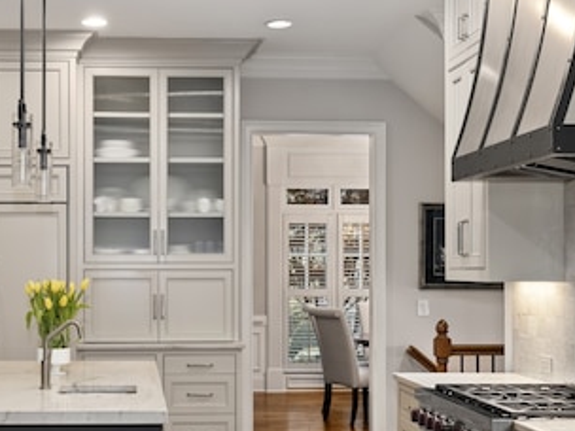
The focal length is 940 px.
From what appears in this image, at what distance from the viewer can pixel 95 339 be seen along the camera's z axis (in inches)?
230

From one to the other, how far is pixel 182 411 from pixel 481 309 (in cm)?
224

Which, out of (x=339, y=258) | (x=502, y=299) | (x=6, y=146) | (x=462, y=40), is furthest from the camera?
(x=339, y=258)

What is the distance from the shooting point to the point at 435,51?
5.80m

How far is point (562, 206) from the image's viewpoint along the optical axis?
12.8 ft

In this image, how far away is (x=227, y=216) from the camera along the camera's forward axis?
601 cm

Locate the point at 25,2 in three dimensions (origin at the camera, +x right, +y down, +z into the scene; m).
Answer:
(-1.43, -1.16, 5.07)

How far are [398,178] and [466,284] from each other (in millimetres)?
863

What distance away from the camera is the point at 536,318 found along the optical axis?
14.0 feet

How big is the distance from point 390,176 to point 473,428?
3576mm

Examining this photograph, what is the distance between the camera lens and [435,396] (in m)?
3.58

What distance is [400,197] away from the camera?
6600mm

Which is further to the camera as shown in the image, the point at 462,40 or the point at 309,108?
the point at 309,108

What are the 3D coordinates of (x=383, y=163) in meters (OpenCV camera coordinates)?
(0.65, -0.35, 6.59)

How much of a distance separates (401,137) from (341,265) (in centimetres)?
353

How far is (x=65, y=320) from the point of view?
3.85 meters

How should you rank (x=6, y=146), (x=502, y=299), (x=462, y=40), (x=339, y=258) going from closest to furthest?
(x=462, y=40) → (x=6, y=146) → (x=502, y=299) → (x=339, y=258)

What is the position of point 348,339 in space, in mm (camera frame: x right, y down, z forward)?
(488, 996, 7573)

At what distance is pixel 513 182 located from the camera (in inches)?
152

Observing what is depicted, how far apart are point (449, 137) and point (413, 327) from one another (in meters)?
2.64

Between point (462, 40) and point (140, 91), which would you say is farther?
point (140, 91)

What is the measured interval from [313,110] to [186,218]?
121 cm
